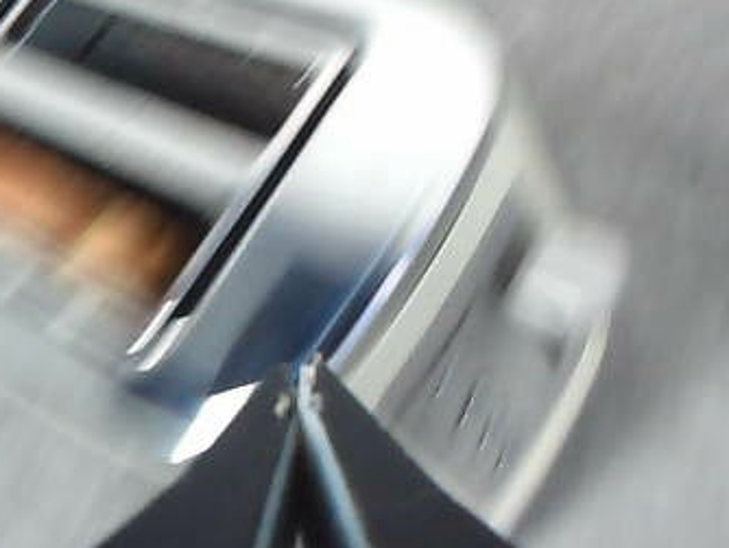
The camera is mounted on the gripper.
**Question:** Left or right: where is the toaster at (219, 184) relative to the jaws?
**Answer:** left

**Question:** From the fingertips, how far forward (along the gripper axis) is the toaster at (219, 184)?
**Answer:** about 6.0 inches

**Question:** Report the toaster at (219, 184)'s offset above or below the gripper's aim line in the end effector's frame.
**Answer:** down: 0.9 inches

